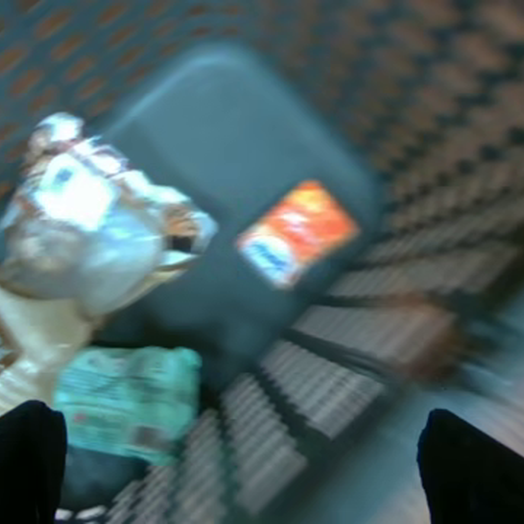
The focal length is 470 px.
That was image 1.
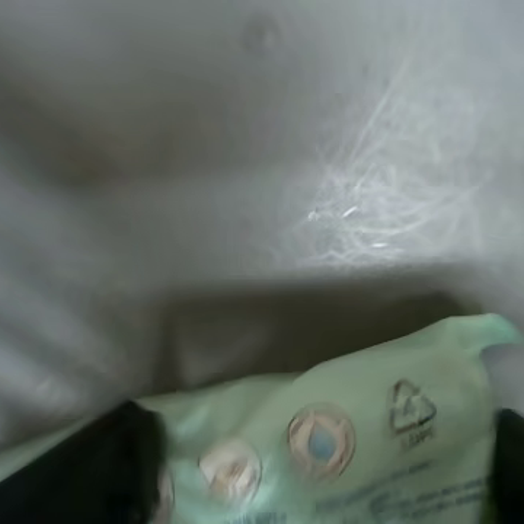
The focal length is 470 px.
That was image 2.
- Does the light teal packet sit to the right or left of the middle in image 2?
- Right
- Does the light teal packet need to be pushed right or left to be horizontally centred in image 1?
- Right
